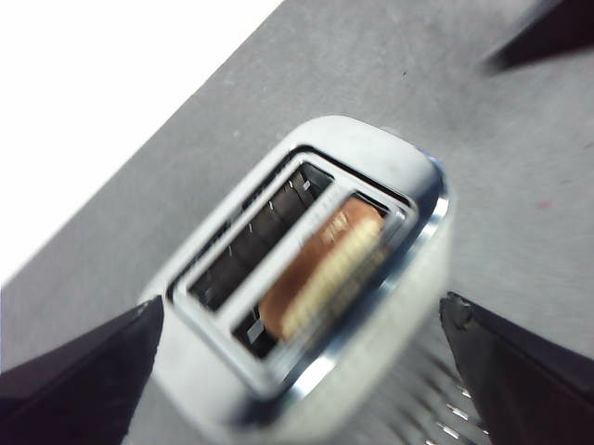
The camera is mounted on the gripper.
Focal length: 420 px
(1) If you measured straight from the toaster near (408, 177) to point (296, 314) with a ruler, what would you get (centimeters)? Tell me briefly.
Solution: The distance from the toaster near (408, 177) to point (296, 314) is 12.7 centimeters.
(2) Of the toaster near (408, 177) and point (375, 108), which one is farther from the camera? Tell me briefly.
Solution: Comparing the toaster near (408, 177) and point (375, 108), the more distant object is point (375, 108).
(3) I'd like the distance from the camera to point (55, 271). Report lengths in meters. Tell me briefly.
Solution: From the viewpoint of this photo, point (55, 271) is 0.611 meters away.
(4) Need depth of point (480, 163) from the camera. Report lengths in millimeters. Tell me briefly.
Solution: From the viewpoint of this photo, point (480, 163) is 492 millimeters away.
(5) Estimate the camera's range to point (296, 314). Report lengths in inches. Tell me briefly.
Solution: Relative to the camera, point (296, 314) sits at a depth of 11.1 inches.
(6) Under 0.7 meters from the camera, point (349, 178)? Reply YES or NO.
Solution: YES
